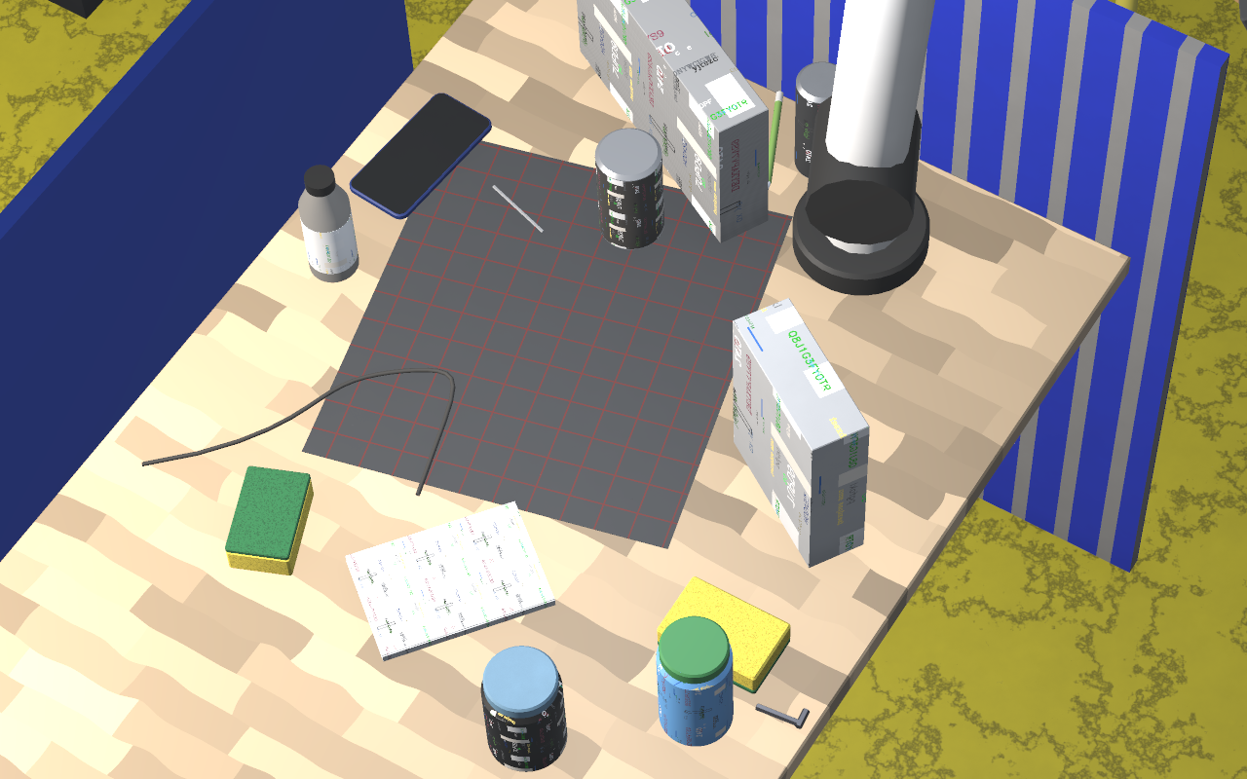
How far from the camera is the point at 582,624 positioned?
3164mm

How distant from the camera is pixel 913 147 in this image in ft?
10.75

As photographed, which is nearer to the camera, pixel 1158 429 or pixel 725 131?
pixel 725 131

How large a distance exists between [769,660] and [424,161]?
0.69 meters

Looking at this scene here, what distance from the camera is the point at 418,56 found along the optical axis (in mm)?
4601

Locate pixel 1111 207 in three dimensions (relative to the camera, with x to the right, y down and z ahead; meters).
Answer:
(0.517, -0.193, 3.580)

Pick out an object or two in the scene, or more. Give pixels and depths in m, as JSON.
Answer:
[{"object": "hex key", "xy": [784, 717], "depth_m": 3.096}, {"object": "sponge", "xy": [740, 626], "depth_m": 3.124}]

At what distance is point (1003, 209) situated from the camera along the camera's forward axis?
3.42m

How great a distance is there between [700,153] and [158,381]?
1.908 feet

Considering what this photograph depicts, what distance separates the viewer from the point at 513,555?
10.489 feet

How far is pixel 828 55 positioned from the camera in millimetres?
3659

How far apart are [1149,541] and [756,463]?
3.471 ft

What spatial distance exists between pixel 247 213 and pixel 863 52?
0.88 metres

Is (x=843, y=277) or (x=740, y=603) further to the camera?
(x=843, y=277)

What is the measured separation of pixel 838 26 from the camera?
361.1cm

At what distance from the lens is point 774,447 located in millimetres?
3138

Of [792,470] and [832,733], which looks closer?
[792,470]

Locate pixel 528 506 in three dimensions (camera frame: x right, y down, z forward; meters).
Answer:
(-0.091, 0.113, 3.238)
